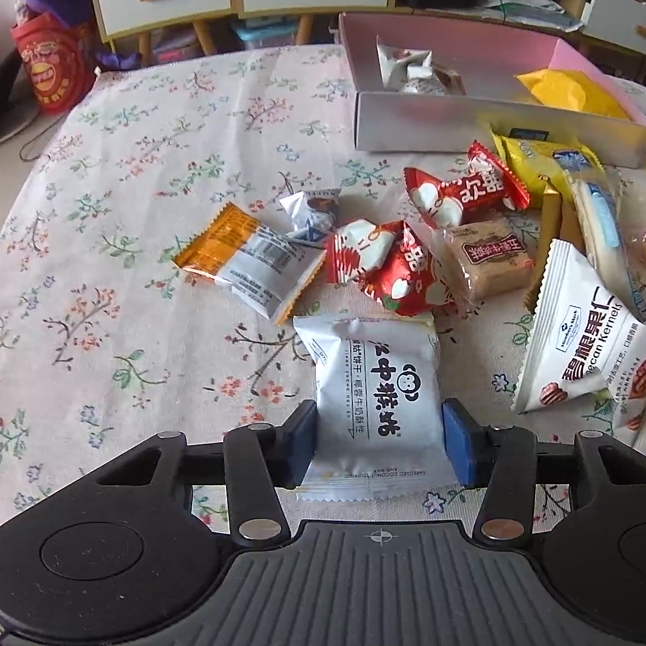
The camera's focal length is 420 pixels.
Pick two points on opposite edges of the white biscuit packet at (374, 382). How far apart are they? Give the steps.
Real size ≈ 6.5 cm
Edges: (373, 317), (376, 497)
Apparent size = sqrt((376 - 373)^2 + (497 - 317)^2) = 180 px
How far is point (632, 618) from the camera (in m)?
0.04
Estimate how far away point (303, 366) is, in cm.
18.0
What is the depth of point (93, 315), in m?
0.18
